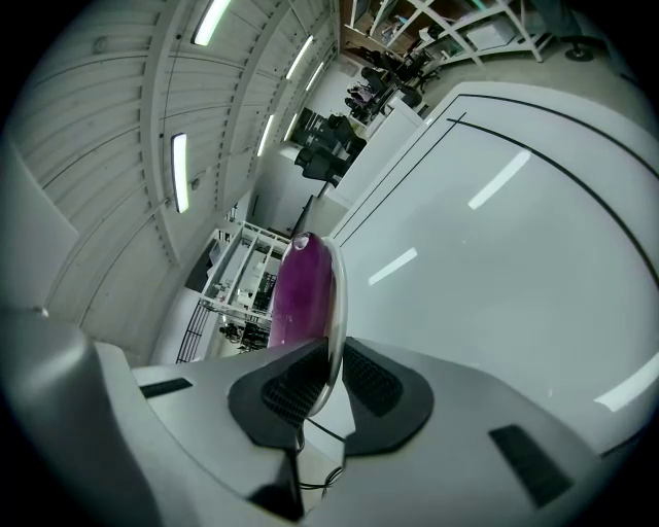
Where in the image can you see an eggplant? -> (302, 288)
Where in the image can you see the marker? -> I can't find the marker in this picture.
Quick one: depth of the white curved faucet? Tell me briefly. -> This photo doesn't show any white curved faucet.
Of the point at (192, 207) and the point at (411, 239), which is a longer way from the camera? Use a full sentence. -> Between the point at (192, 207) and the point at (411, 239), the more distant from the lens is the point at (192, 207).
